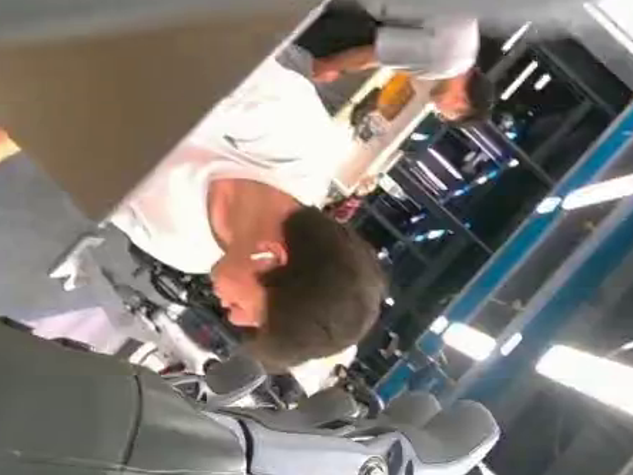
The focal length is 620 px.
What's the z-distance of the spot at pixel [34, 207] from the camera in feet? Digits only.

10.0

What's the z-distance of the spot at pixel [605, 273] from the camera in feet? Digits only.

12.6

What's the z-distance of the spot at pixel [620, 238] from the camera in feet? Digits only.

12.6

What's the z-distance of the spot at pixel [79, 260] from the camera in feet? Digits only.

12.3

